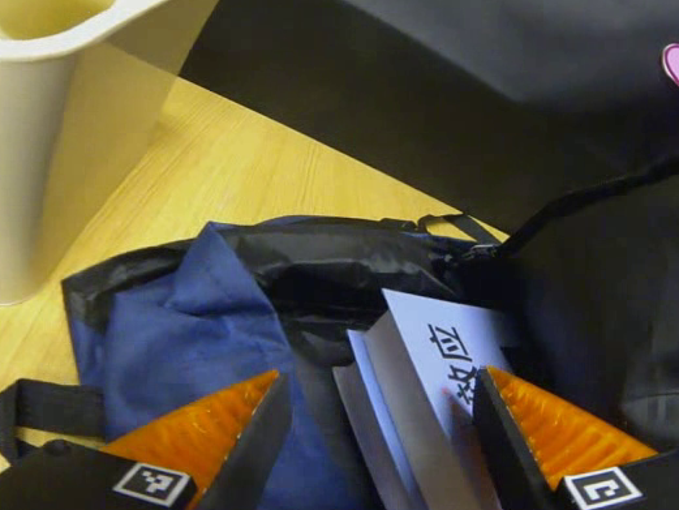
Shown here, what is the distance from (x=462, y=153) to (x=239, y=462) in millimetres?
480

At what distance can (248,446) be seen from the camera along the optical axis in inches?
3.95

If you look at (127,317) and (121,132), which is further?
(121,132)

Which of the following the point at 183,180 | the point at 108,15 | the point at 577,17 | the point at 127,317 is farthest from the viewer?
the point at 577,17

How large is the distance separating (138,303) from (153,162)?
0.596ft

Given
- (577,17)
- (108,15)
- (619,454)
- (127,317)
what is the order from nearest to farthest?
(619,454) < (108,15) < (127,317) < (577,17)

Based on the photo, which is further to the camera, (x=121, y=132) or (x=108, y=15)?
(x=121, y=132)

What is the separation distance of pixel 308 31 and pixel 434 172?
25.7 cm

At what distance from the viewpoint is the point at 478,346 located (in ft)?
0.552

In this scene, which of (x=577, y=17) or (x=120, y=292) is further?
(x=577, y=17)

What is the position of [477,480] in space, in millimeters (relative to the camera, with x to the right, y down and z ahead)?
(43, 88, 115)

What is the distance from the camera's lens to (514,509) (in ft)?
0.267

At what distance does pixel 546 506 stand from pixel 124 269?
177 mm

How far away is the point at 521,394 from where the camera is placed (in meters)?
0.121

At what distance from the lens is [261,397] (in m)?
0.126

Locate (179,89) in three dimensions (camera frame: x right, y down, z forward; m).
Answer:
(-0.185, -0.200, 0.401)

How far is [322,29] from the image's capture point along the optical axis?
394 millimetres

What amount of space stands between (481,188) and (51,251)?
0.493 m

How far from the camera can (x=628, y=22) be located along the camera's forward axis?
0.334m

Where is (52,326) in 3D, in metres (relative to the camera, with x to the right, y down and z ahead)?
(-0.135, 0.042, 0.157)

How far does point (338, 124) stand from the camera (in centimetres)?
47.8

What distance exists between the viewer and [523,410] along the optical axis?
11.0 cm

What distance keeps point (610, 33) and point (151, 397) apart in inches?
22.61
